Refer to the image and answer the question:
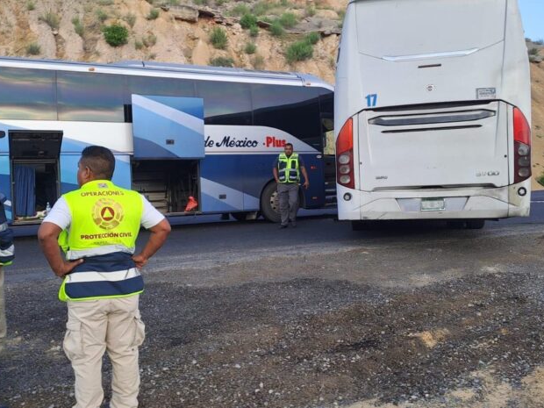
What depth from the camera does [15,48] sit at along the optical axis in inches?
1104

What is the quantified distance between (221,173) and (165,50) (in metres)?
19.7

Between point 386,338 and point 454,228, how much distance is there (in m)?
5.98

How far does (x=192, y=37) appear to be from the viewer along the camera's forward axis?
106ft

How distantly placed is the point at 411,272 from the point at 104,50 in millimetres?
26780

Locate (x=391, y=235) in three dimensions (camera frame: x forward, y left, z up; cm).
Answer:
(933, -205, -54)

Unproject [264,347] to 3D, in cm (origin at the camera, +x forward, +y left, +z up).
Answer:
(438, 6, -114)

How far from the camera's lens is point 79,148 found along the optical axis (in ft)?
38.5

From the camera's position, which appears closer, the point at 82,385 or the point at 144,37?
the point at 82,385

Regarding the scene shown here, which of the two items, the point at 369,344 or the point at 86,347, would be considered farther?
the point at 369,344

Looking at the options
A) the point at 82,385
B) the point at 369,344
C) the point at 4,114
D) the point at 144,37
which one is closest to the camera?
the point at 82,385

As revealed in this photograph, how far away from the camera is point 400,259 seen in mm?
7274

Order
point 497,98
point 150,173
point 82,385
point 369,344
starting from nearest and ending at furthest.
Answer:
point 82,385
point 369,344
point 497,98
point 150,173

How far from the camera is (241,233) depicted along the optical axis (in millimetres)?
11144

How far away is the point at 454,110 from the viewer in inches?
285

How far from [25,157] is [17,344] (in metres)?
7.57

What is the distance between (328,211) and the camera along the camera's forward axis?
16818 mm

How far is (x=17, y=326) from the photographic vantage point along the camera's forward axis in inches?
196

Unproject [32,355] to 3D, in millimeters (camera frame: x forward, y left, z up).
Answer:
(4328, 1886, -1193)

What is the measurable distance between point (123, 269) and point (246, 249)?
555 centimetres

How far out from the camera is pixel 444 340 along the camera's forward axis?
450cm

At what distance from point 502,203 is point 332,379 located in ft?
14.4
